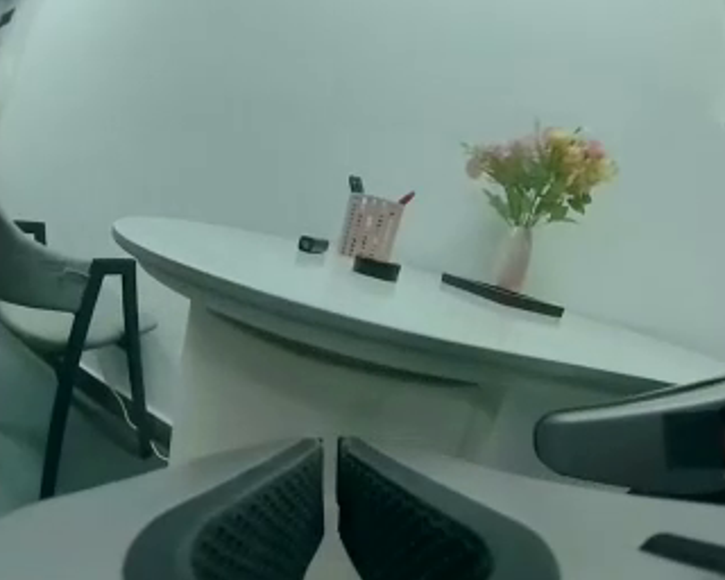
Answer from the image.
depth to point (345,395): 10.2 inches.
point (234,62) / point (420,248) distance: 31.0 inches.
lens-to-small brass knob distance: Can't see any small brass knob.
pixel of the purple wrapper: Not in the image.
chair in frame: Yes.
